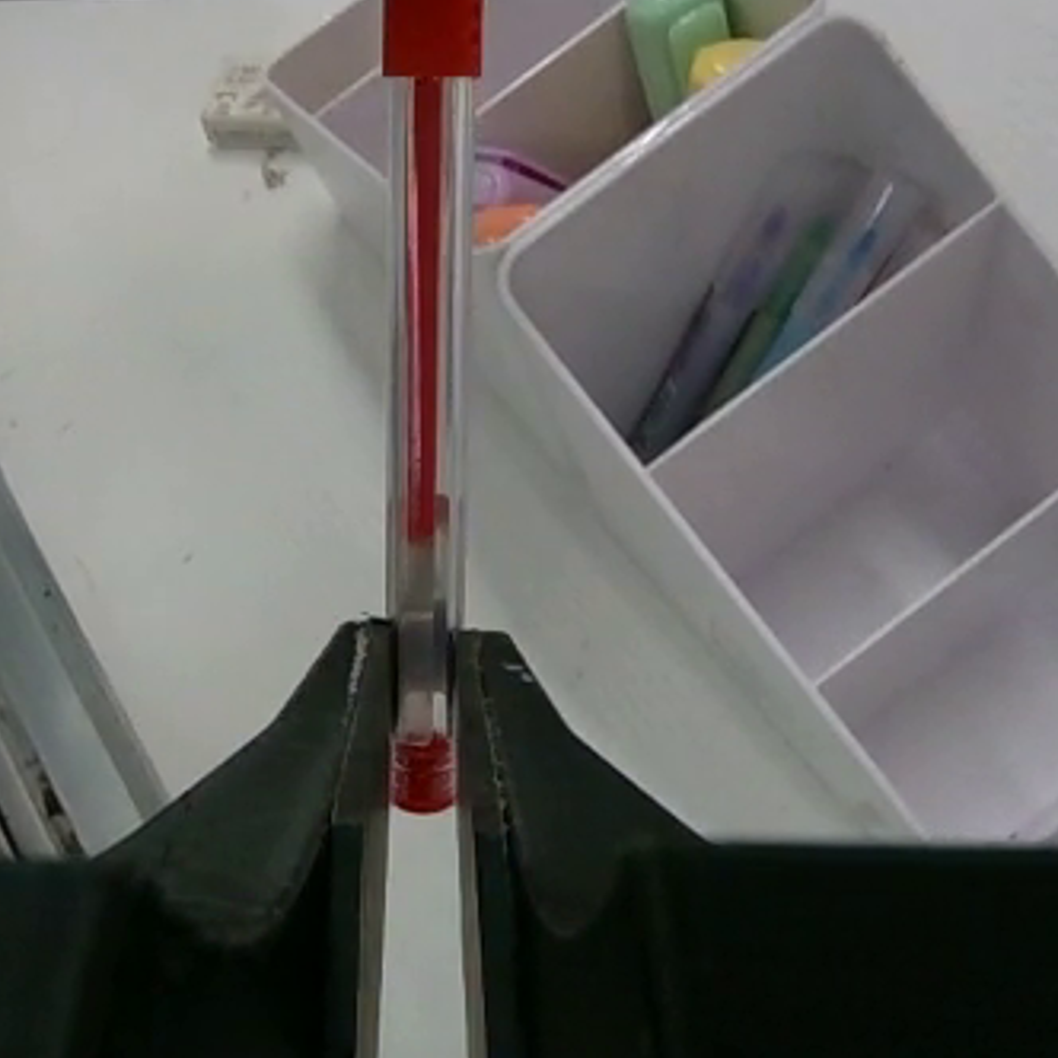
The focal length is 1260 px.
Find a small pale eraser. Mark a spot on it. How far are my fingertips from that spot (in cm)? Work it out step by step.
Where the fingertips would meet: at (423, 655), depth ≈ 14.9 cm
Small pale eraser: at (237, 116), depth ≈ 44.4 cm
Ahead = object depth - fingertip depth = 44.4 - 14.9 = 29.5 cm
Right of the fingertips ≈ -6.6 cm
Down from the fingertips ≈ -14.9 cm
Straight-line distance = √(ahead² + right² + down²) = √(29.5² + (-6.6)² + (-14.9)²) = 33.7 cm
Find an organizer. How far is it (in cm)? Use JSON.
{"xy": [976, 578], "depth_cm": 26.3}
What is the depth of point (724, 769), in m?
0.34
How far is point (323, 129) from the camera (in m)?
0.33
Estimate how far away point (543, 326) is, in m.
0.28
